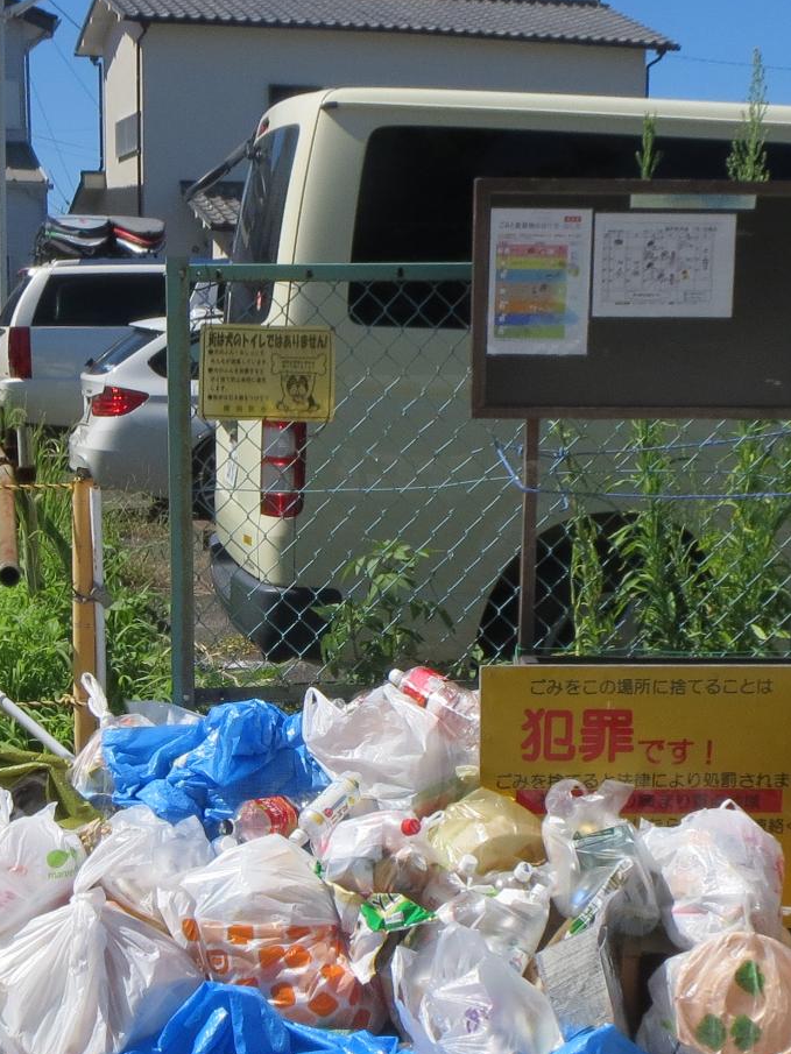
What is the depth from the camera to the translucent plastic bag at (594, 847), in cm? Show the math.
Opposite edges: (603, 780), (626, 934)
Physical size across the line of sight ≈ 37.8 cm
Size in pixels = √((626 - 603)² + (934 - 780)²) = 156 px
Focal length ≈ 1810 px
Distance from the camera = focal length · physical size / size in pixels = 1810 · 37.8 / 156 = 438.6 cm
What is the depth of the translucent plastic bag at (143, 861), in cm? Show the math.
Opposite edges: (193, 816), (135, 915)
Physical size across the line of sight ≈ 28.5 cm
Size in pixels = √((193 - 135)² + (915 - 816)²) = 115 px
Distance from the camera = focal length · physical size / size in pixels = 1810 · 28.5 / 115 = 448.6 cm
